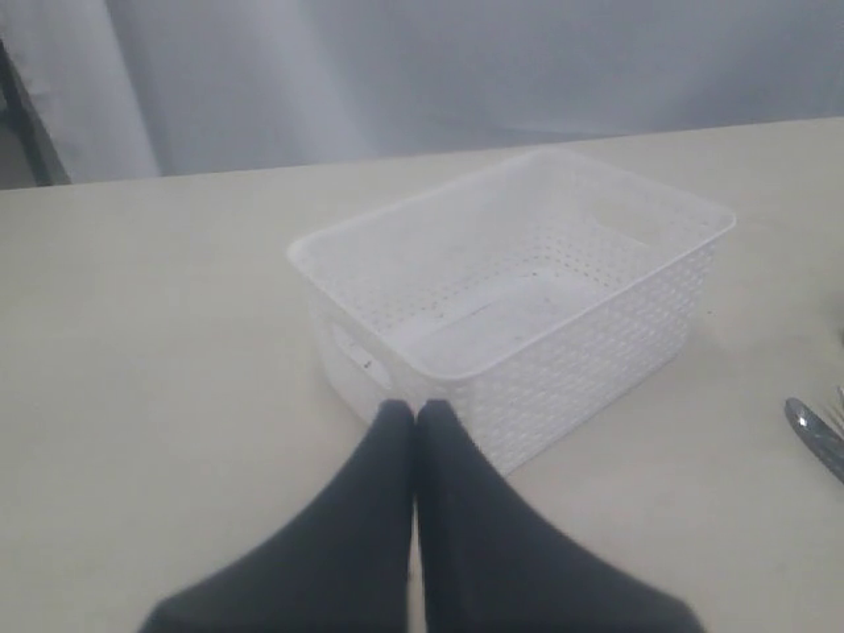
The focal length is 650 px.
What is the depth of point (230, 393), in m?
0.382
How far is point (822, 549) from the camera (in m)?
0.286
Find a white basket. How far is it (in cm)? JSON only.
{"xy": [517, 293], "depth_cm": 44.6}
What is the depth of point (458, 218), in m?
0.399
